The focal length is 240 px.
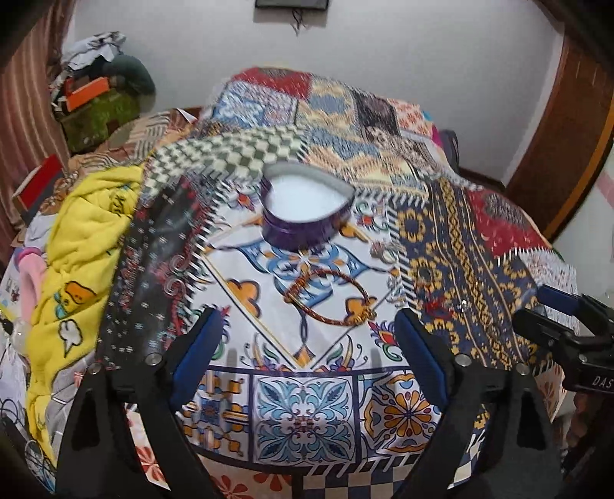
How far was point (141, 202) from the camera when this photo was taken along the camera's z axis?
26.1 cm

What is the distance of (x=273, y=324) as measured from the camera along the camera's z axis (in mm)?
163

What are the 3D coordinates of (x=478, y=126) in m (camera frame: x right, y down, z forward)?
(1.334, -0.944, 1.301)

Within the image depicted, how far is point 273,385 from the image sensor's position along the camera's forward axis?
134 millimetres

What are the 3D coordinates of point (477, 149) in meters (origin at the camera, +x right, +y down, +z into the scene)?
(1.415, -0.816, 1.468)

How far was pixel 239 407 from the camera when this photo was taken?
0.125m

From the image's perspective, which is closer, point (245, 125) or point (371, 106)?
point (245, 125)

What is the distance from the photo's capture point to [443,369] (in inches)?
2.43

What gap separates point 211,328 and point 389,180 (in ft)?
0.893

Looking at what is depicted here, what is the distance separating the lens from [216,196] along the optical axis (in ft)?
0.810

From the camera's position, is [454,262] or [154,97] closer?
[454,262]

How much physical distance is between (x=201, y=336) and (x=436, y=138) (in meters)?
0.900

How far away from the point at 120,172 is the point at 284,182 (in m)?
0.361

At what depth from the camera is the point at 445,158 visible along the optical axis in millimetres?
656

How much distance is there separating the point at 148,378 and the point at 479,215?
0.413 metres

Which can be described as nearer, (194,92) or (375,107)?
(375,107)

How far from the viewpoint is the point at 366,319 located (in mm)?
180
